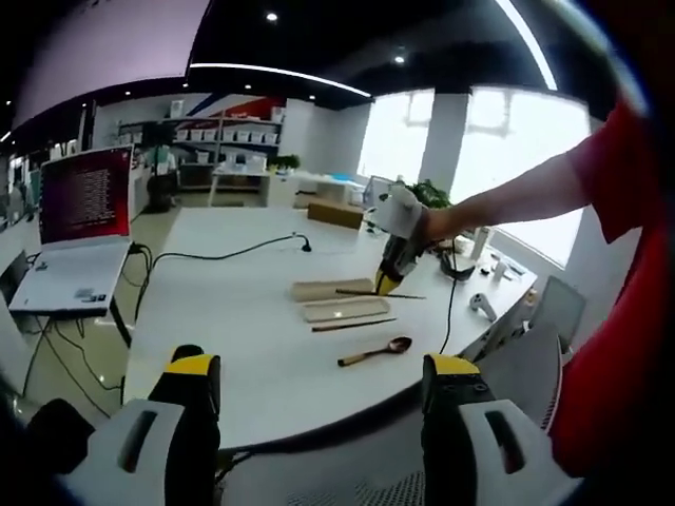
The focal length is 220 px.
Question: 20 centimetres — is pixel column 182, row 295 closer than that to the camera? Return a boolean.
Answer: False

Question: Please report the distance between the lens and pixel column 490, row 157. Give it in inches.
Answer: That's 81.4 inches.

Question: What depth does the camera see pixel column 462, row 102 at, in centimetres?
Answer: Around 222.8 centimetres.

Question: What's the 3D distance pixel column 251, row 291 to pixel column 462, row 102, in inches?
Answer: About 139.2 inches.

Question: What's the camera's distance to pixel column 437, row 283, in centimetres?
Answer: About 80.0 centimetres.

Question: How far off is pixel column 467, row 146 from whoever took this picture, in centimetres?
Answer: Maybe 235.8 centimetres.

